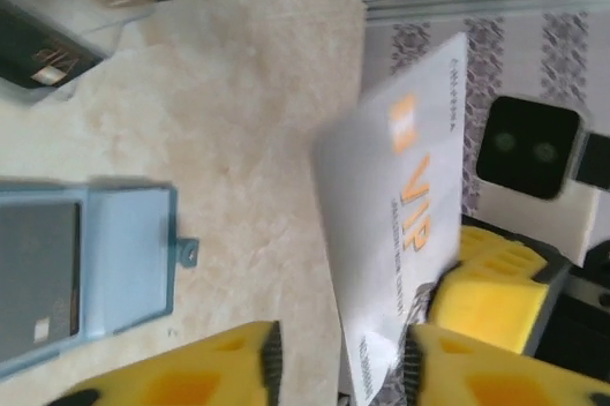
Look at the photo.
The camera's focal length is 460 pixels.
**Question:** From the fingertips, how far forward (along the gripper axis) is the black VIP card at x=38, y=235?
[A] 30.6cm [B] 3.3cm [C] 14.6cm [D] 7.0cm
**Answer:** [C]

**Question:** In the tool frame, what's the up-or-down component of the offset to the silvery-white VIP card at x=389, y=160 from the tool axis?
[A] down: 3.6cm [B] up: 3.6cm
**Answer:** [B]

**Question:** how much left or right till im lined up with the black VIP card at x=38, y=235
[A] right: 17.4cm [B] left: 17.4cm
**Answer:** [B]

**Question:** For alignment with the silvery-white VIP card at x=389, y=160, what lateral step should the arm take?
**Answer:** Right: 0.9cm.

